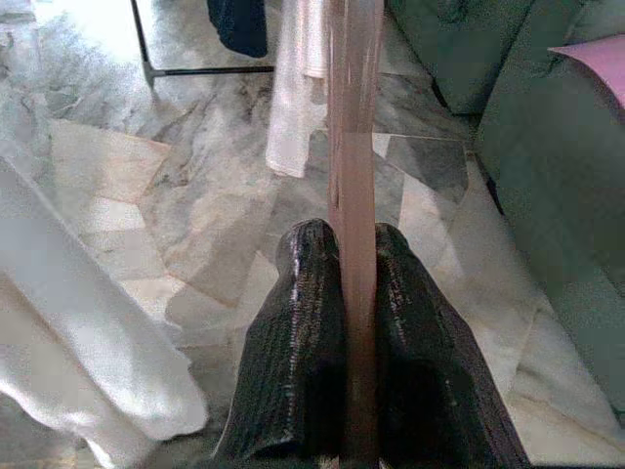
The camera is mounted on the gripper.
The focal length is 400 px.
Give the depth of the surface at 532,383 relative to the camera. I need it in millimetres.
778 millimetres

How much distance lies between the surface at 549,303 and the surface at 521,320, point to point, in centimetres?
8.5 centimetres

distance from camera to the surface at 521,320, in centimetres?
84.2 centimetres

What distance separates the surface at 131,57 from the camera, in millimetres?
1188 millimetres

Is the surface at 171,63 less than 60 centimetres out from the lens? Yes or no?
no

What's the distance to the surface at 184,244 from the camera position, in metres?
0.847 metres

